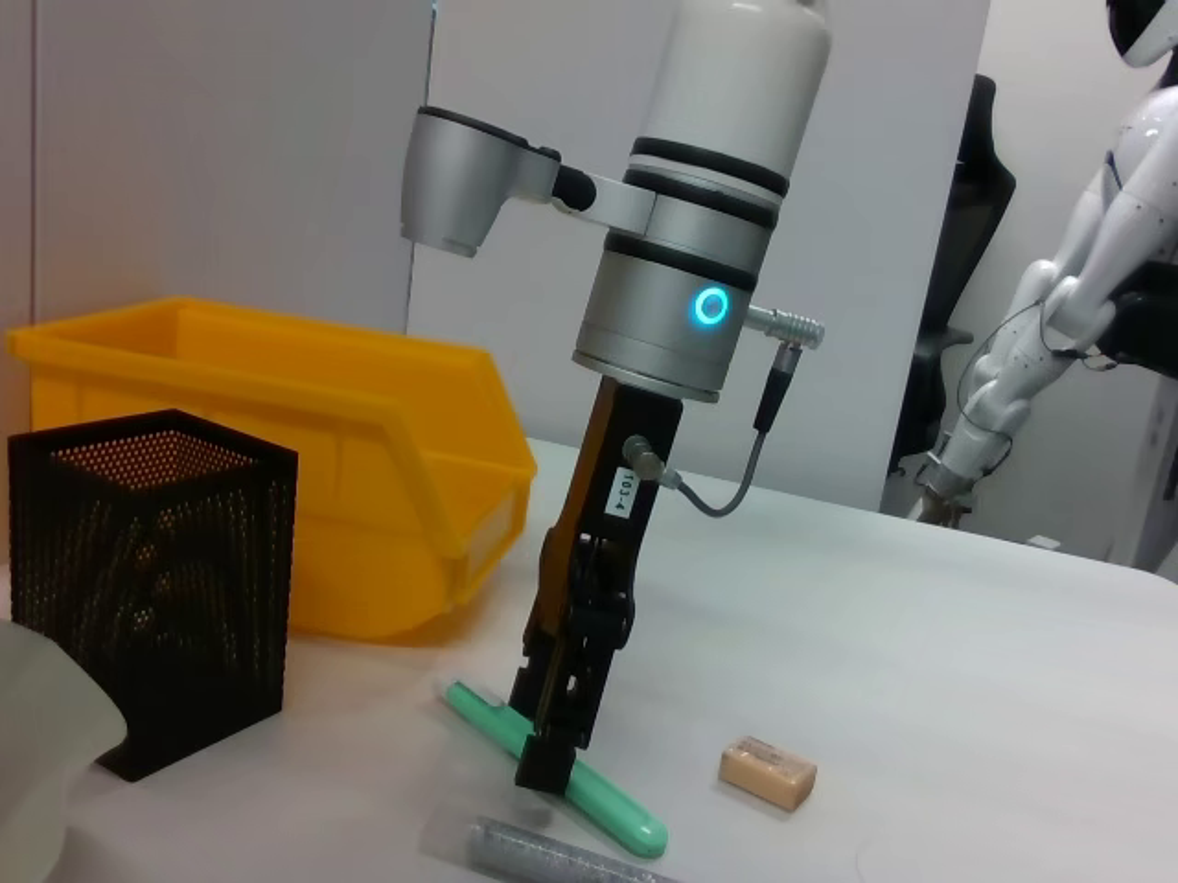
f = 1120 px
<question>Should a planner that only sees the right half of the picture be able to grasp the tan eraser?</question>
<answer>yes</answer>
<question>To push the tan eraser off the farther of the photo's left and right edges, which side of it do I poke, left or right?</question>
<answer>right</answer>
